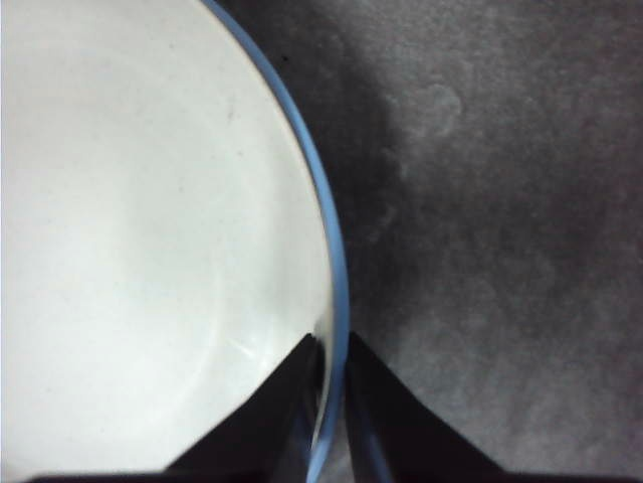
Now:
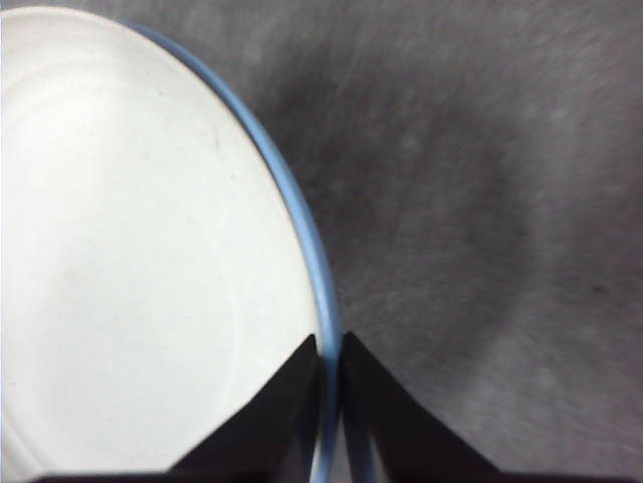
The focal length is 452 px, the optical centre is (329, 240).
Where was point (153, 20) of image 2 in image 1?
out of view
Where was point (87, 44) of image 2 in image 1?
out of view
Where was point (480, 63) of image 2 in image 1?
out of view
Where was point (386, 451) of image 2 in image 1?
on the gripper
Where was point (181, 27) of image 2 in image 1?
out of view
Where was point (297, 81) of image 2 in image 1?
out of view
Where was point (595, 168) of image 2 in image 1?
out of view
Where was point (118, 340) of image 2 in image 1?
out of view
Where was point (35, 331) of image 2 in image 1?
out of view
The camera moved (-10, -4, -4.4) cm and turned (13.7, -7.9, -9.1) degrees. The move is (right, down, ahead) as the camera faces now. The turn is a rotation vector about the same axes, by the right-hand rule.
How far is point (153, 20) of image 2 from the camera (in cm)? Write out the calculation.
In image 1: out of view, so can't triangulate
Estimated depth ≈ 32.8 cm
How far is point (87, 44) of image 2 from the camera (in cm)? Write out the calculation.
In image 1: out of view, so can't triangulate
Estimated depth ≈ 13.8 cm
